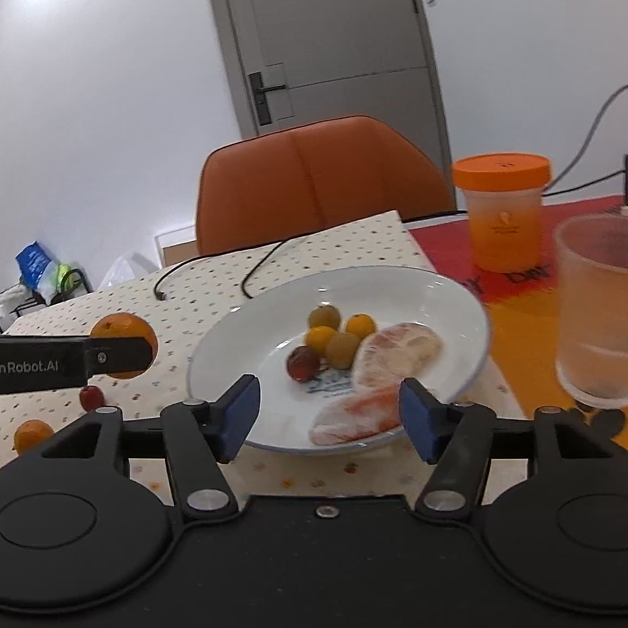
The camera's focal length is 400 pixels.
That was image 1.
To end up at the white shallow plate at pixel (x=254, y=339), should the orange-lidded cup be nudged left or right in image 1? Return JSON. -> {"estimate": "left"}
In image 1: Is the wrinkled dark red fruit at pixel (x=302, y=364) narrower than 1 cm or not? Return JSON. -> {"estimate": false}
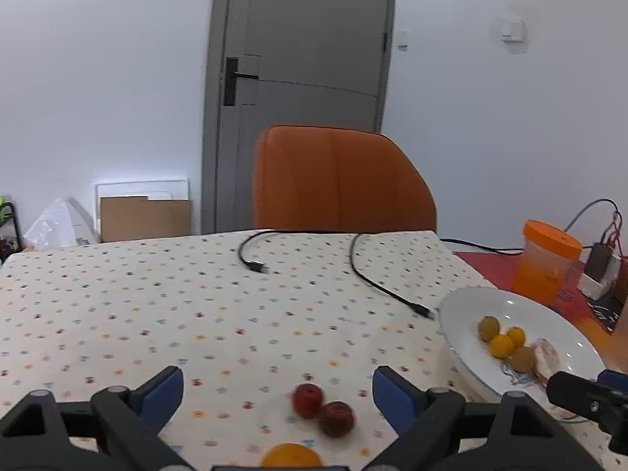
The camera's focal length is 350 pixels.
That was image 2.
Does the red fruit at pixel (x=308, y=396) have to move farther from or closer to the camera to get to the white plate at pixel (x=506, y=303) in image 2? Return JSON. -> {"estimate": "farther"}
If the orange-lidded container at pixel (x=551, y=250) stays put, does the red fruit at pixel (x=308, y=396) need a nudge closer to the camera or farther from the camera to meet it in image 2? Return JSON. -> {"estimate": "farther"}
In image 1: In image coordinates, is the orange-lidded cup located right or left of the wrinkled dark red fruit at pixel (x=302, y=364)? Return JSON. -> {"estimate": "right"}
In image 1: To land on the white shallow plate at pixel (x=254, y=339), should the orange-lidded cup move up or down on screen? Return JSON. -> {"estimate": "down"}
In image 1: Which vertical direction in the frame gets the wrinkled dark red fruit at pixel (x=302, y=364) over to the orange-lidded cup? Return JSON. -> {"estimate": "up"}
